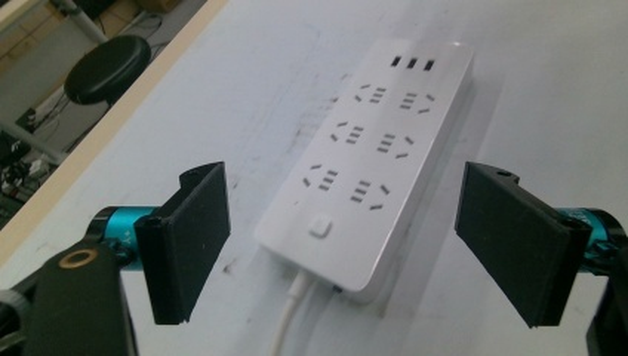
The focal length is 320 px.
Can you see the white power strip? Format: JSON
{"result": true}
